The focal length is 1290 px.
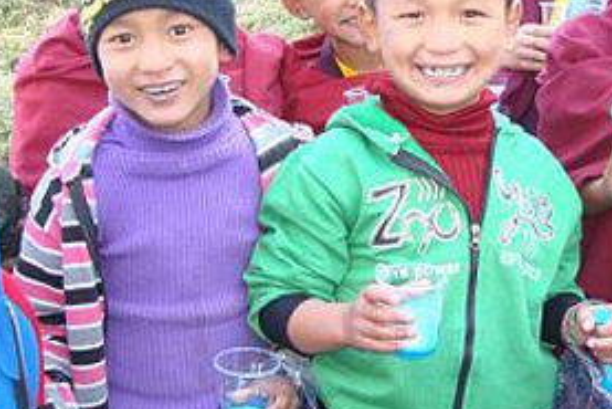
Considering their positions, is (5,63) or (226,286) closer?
(226,286)

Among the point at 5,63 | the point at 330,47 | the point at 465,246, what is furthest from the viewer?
the point at 5,63

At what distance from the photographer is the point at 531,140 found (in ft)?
9.17

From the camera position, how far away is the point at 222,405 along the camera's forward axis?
2574mm

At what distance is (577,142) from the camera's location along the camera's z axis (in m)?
3.05

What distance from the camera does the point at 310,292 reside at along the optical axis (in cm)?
258

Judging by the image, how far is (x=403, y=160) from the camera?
2644mm

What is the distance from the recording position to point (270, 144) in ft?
9.30

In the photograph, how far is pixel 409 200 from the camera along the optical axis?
8.65ft

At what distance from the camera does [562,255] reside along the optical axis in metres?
2.78

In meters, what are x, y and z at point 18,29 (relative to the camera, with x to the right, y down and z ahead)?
(-2.29, -1.40, 10.72)

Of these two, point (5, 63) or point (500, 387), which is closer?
point (500, 387)

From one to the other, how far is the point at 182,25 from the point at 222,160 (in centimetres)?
29

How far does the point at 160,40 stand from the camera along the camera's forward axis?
2687 mm

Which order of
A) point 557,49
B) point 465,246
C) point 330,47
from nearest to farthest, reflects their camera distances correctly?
point 465,246 → point 557,49 → point 330,47

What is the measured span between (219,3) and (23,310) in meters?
0.76

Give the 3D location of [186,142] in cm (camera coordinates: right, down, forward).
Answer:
(-24, -13, 272)

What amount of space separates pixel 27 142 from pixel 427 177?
4.30 ft

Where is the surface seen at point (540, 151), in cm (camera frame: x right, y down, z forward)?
(51, -12, 279)

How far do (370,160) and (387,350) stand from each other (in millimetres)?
467

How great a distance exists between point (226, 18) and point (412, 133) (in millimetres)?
463

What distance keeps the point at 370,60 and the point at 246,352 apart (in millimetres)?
1324

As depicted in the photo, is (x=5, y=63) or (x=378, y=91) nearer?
(x=378, y=91)
